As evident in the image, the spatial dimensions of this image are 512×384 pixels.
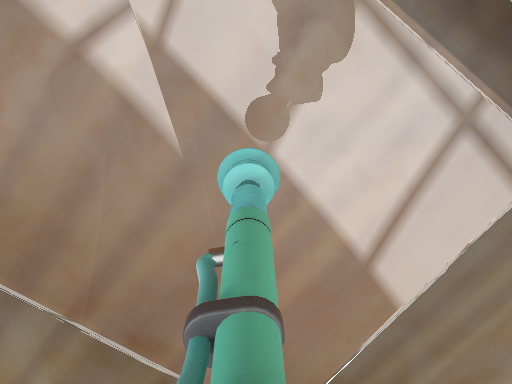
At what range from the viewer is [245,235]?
0.508ft

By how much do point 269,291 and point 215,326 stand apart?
0.064 feet

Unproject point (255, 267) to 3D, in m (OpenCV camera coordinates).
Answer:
(0.000, 0.023, 0.136)

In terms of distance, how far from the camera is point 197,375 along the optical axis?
4.22 inches

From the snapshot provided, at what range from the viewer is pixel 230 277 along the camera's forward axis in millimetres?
134

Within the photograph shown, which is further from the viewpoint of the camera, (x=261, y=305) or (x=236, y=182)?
(x=236, y=182)

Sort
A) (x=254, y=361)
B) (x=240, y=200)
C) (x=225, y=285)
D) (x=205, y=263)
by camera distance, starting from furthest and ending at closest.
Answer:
(x=240, y=200), (x=205, y=263), (x=225, y=285), (x=254, y=361)

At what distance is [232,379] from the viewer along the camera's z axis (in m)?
0.096

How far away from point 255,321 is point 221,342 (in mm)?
10

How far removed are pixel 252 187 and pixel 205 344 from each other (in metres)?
0.095

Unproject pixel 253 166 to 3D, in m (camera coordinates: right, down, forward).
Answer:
(-0.001, -0.012, 0.214)

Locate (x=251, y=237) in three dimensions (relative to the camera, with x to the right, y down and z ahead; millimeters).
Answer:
(-2, 16, 154)

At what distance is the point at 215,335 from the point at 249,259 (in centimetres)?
2.9

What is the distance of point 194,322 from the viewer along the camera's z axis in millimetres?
118

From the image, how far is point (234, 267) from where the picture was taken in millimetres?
138

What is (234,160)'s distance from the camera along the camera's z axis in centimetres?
22.4

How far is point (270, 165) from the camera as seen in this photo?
226mm

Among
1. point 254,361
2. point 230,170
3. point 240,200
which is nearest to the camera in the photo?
point 254,361

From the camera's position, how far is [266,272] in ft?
0.450

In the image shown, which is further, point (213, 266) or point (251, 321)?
point (213, 266)
